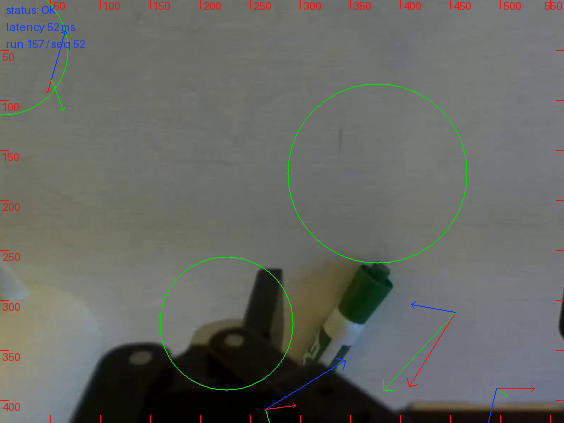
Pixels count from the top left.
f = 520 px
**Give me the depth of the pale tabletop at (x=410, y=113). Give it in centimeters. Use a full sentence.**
Relative to the camera, the pale tabletop at (x=410, y=113) sits at a depth of 23.0 cm.

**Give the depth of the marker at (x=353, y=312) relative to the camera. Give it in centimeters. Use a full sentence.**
From where the picture was taken, the marker at (x=353, y=312) is about 24.6 cm away.

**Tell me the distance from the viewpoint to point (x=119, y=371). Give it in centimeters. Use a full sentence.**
From the viewpoint of this photo, point (x=119, y=371) is 10.5 cm away.

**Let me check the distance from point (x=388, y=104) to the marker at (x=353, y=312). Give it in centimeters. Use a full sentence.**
A string stretched from point (x=388, y=104) to the marker at (x=353, y=312) would measure 9.8 cm.

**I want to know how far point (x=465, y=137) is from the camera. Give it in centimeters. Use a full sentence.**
The range from the camera to point (x=465, y=137) is 23.1 cm.

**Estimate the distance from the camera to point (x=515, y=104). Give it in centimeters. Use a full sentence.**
Point (x=515, y=104) lies at roughly 22.5 cm from the camera.

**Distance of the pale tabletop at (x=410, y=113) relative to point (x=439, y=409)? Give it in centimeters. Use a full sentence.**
The segment joining point (x=439, y=409) and the pale tabletop at (x=410, y=113) has a length of 16.0 cm.

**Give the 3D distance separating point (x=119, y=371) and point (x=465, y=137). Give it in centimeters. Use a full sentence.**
As the crow flies, point (x=119, y=371) to point (x=465, y=137) is 18.2 cm.

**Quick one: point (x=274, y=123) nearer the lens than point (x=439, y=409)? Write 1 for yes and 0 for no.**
0

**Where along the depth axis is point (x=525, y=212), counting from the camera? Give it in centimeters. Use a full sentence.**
Point (x=525, y=212) sits 23.8 cm from the camera.

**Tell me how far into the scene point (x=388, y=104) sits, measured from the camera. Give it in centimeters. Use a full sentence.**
In this image, the depth of point (x=388, y=104) is roughly 23.0 cm.

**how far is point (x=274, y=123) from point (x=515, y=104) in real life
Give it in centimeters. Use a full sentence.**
distance from point (x=515, y=104) to point (x=274, y=123) is roughly 10.8 cm

